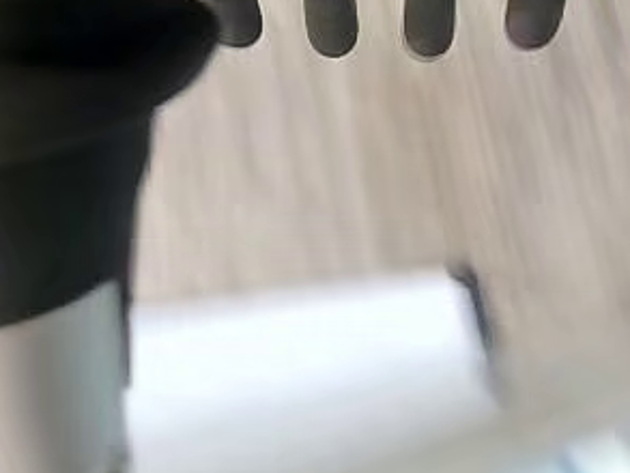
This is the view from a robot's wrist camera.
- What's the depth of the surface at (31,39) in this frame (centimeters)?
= 5.5
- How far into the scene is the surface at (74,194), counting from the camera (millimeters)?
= 65
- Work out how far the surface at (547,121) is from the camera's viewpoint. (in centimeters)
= 76.5
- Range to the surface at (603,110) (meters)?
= 0.722
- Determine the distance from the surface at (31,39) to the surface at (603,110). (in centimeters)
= 76.0
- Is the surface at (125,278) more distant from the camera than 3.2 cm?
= yes
